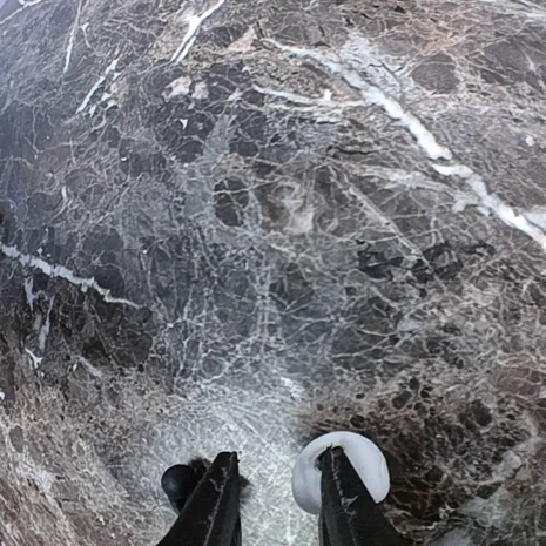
Which direction, left or right, is a sideways-moving arm going if it passes over the black earbud @ (x=180, y=482) before the white earbud @ (x=368, y=459)?
Right.

If a push sent the black earbud @ (x=180, y=482) sliding away from the white earbud @ (x=368, y=459), which direction would it head from the camera's viewpoint, right or left?
Left.

